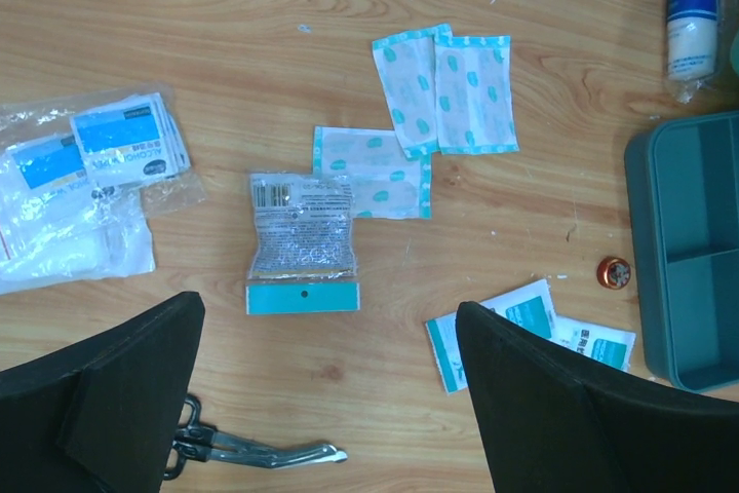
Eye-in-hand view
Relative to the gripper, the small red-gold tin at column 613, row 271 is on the right.
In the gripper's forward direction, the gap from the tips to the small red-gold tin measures 5 inches.
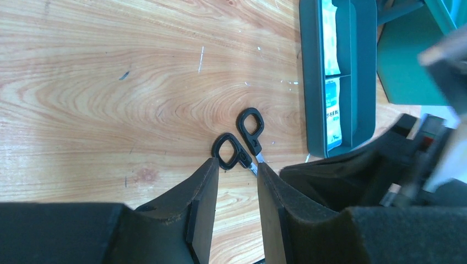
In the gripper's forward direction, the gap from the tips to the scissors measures 2 inches.
